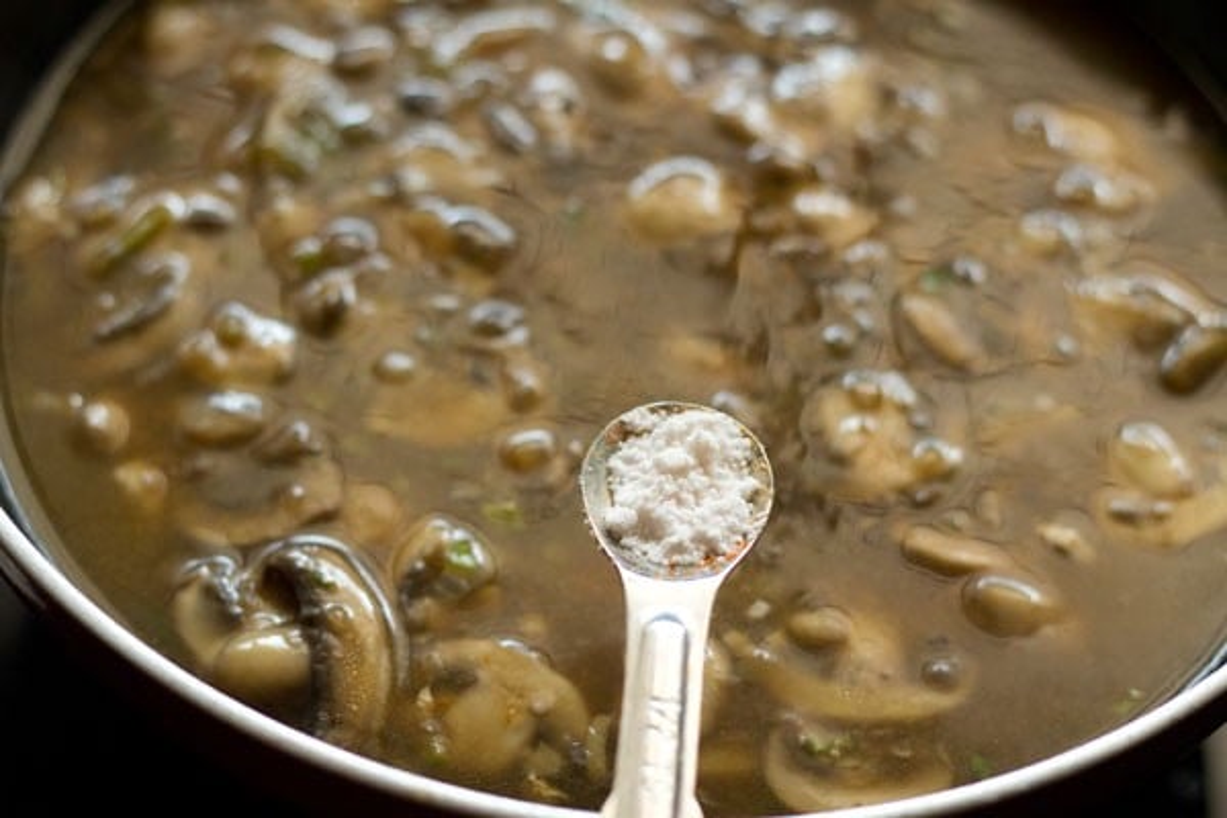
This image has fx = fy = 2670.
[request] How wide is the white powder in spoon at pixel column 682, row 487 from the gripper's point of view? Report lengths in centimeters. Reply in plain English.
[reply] Around 2.1 cm across.
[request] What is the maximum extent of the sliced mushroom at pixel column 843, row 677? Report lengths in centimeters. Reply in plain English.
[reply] Somewhere around 3.5 cm.
